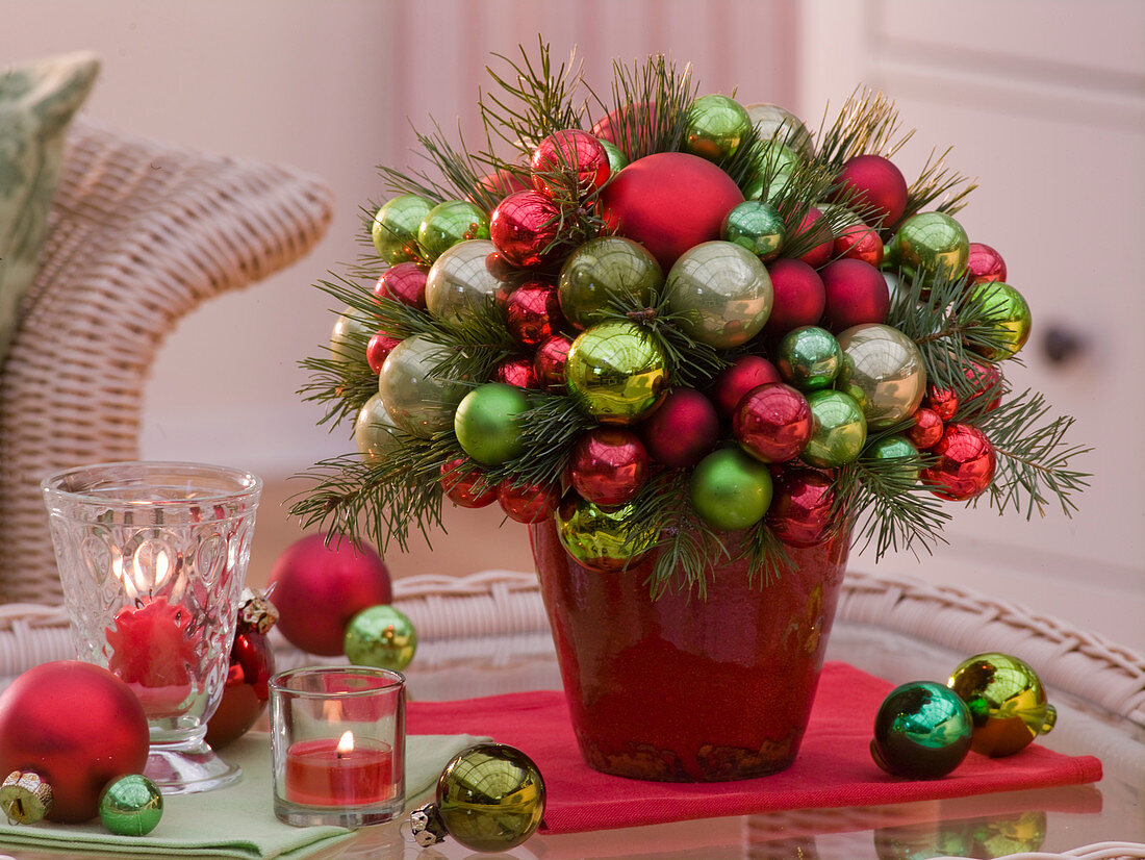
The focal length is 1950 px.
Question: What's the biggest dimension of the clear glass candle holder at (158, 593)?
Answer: 14.9 centimeters

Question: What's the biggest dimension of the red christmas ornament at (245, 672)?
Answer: 7.3 centimeters

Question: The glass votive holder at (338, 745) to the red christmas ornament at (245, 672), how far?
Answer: 12.3 centimeters

